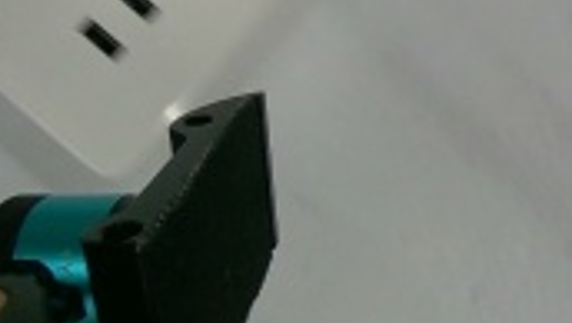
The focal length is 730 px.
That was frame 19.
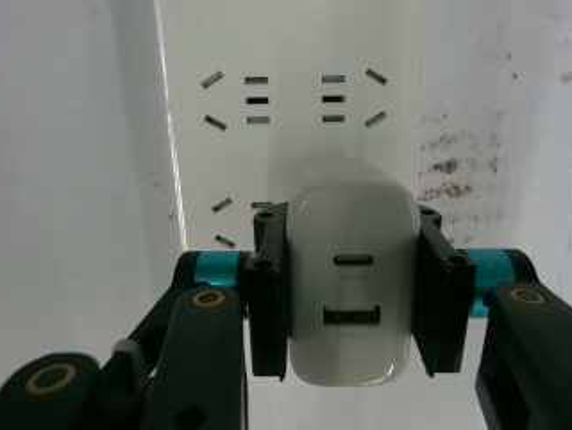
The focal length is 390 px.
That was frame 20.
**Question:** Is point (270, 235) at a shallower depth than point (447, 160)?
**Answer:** Yes.

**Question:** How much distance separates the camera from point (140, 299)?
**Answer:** Approx. 0.181 meters.

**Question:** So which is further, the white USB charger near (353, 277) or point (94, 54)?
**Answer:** Point (94, 54).

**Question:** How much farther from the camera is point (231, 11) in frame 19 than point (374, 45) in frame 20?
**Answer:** 0.076 meters.

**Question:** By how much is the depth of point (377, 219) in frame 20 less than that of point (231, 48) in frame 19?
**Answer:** 0.116 meters.

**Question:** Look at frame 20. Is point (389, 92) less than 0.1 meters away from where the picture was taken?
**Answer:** No.

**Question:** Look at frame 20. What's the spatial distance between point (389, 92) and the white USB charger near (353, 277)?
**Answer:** Approx. 0.070 meters.

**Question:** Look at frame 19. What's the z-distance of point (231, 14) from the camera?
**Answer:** Approx. 0.201 meters.

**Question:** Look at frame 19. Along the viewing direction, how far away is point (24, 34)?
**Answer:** Approx. 0.212 meters.

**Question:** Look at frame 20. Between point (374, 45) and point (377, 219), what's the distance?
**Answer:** Approx. 0.067 meters.

